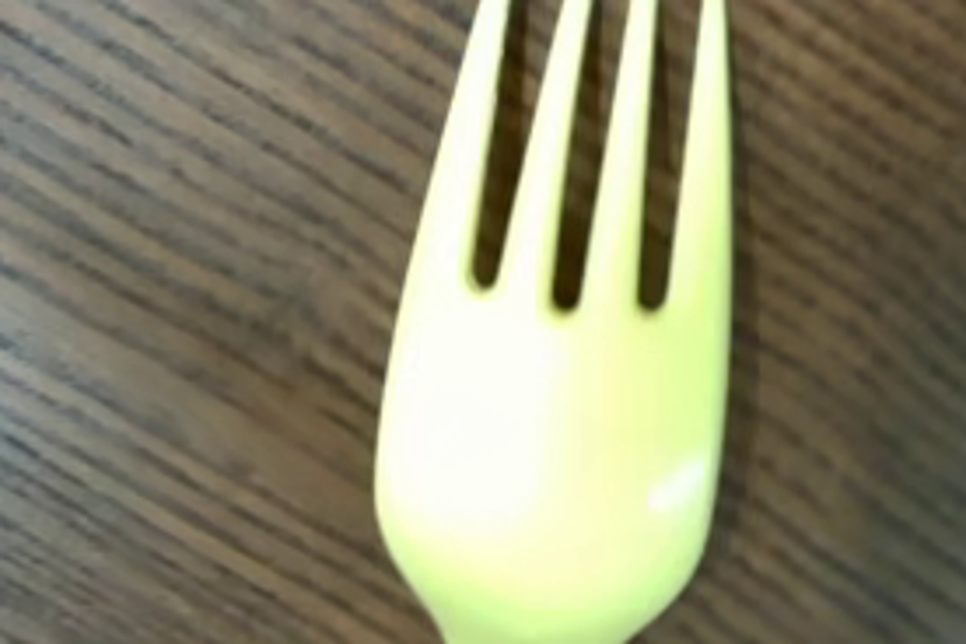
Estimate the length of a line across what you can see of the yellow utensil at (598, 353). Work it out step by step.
Actual size ≈ 2.6 cm
Edges: (400, 320), (724, 374)
Apparent size = √((724 − 400)² + (374 − 320)²) = 328 px
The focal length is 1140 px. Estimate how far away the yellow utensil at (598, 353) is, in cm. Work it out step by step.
Depth = focal length × actual size ÷ apparent size = 1140 × 2.6 ÷ 328 = 9.0 cm
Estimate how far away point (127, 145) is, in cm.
9.2
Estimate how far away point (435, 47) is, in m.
0.089
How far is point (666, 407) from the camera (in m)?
0.089
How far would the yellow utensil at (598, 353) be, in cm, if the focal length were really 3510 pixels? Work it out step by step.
Depth = focal length × actual size ÷ apparent size = 3510 × 2.6 ÷ 328 = 27.8 cm
